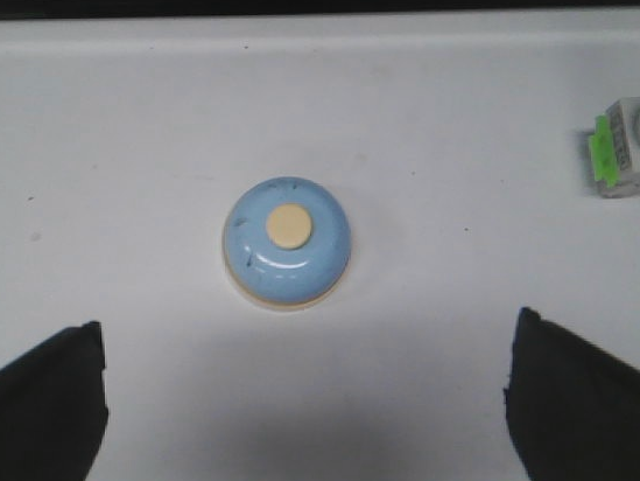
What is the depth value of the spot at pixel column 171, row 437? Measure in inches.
10.2 inches
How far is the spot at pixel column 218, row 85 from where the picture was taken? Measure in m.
0.304 meters
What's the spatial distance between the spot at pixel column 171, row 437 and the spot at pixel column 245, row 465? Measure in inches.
1.4 inches
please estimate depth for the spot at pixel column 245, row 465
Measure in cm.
26.0 centimeters
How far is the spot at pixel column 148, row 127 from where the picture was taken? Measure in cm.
29.4 centimeters
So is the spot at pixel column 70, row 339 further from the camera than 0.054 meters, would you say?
yep
